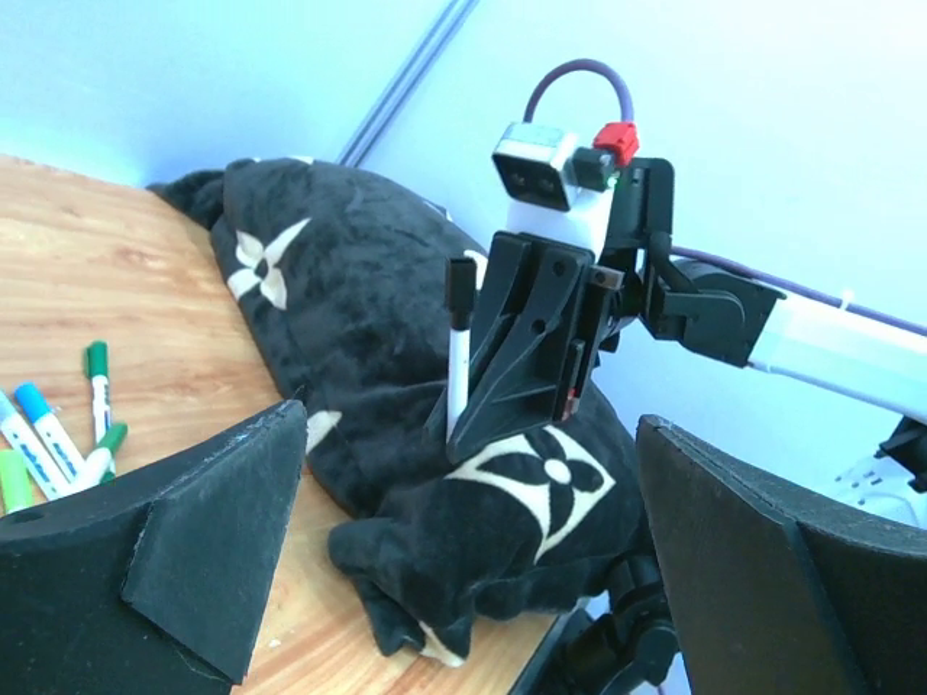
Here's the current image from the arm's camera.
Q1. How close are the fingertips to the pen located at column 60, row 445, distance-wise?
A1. 33.7 cm.

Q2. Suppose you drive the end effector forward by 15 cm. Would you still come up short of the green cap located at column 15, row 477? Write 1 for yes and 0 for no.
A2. 0

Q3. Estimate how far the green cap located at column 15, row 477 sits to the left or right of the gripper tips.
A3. Left by 26.4 cm.

